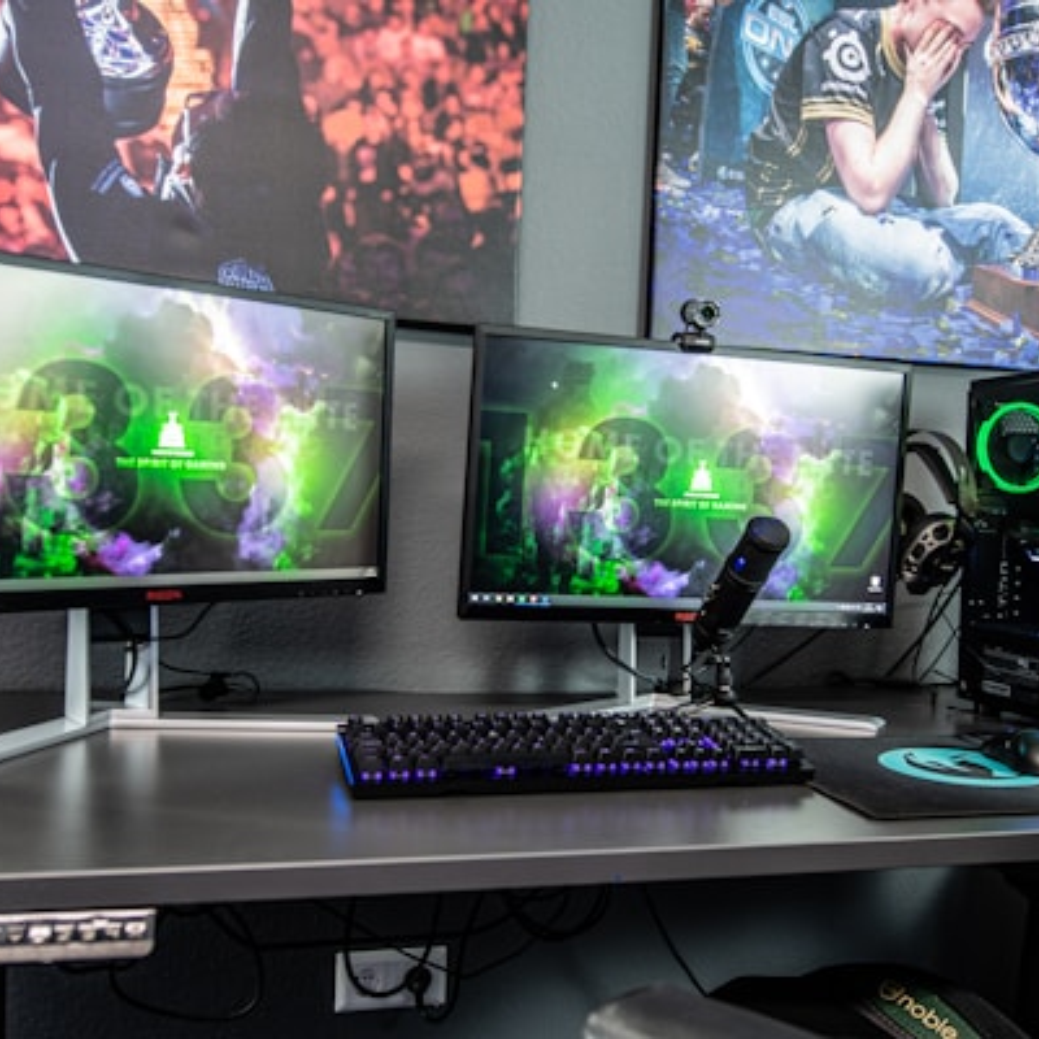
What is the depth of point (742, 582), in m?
1.228
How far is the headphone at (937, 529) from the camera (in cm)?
158.1
